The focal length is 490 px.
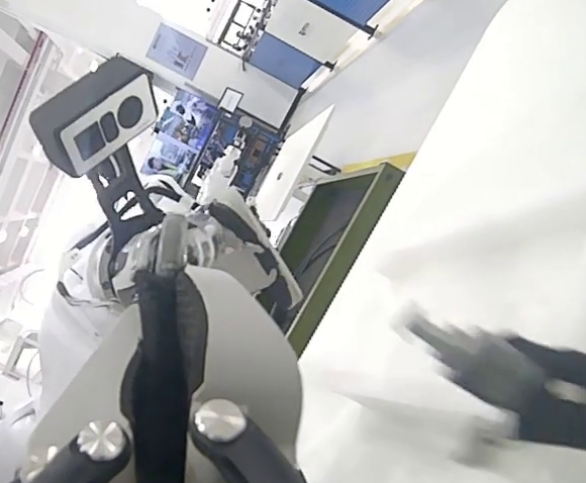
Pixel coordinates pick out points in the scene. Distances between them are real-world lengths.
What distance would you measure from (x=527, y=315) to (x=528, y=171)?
0.155m

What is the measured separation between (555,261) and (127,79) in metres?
0.287

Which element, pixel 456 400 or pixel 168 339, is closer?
pixel 168 339

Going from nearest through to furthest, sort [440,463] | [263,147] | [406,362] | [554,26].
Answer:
1. [440,463]
2. [406,362]
3. [554,26]
4. [263,147]

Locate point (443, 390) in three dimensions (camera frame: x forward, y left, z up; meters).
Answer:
(0.328, -0.094, -0.094)

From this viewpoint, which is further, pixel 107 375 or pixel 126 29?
pixel 126 29

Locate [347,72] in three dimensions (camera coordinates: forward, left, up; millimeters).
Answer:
(5459, -510, 1685)

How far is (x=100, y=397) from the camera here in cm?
8.8

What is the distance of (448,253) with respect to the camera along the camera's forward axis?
16.98 inches

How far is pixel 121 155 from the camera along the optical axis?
10.46 inches

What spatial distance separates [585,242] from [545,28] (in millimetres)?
321

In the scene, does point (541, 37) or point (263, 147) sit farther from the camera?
point (263, 147)

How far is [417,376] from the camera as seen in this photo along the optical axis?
1.343 ft

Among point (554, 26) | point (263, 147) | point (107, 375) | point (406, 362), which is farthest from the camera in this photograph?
point (263, 147)

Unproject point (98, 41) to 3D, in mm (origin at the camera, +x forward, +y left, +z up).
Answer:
(5243, 2074, 2198)

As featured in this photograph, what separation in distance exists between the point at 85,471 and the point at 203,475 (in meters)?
0.022

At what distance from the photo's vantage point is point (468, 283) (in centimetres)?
42.3

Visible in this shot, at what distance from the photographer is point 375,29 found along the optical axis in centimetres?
494.4

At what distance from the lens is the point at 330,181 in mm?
1057

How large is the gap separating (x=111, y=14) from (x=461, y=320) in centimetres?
586.0

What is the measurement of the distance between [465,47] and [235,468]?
335.7 centimetres

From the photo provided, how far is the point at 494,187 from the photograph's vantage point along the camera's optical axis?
49.4 centimetres

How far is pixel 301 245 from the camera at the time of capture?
109.2 cm
